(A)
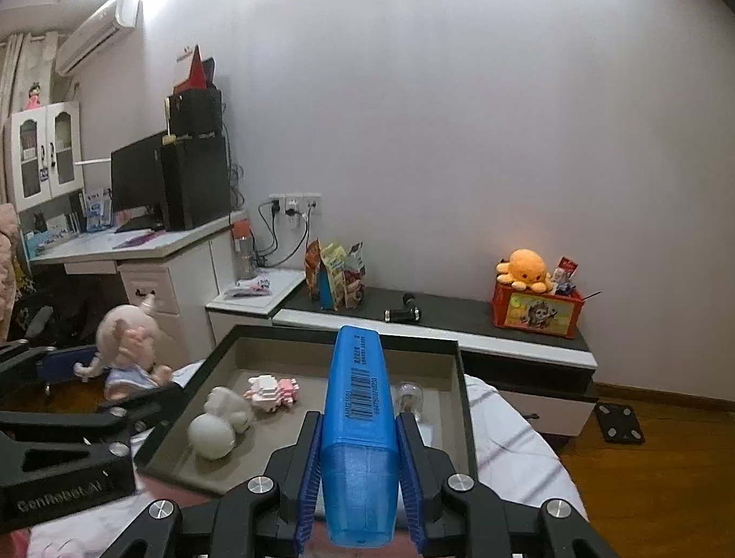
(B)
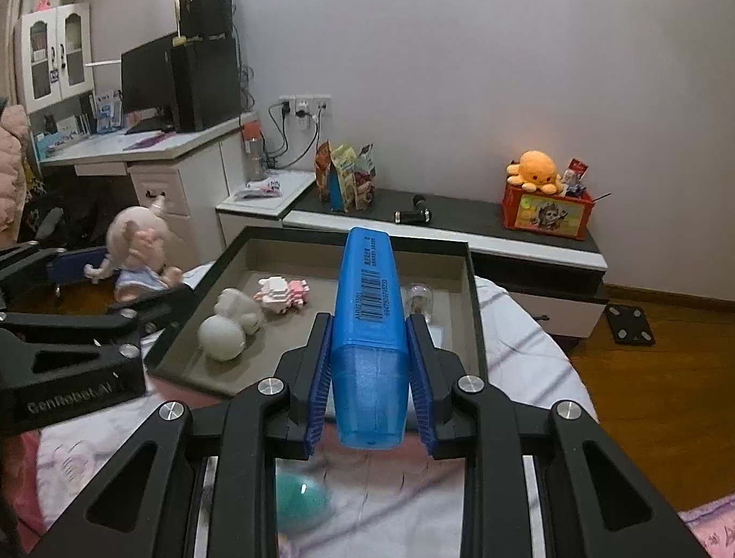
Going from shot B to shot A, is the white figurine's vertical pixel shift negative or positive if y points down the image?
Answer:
positive
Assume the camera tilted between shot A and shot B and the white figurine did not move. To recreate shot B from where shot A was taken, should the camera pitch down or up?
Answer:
down
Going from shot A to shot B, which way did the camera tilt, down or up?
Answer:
down
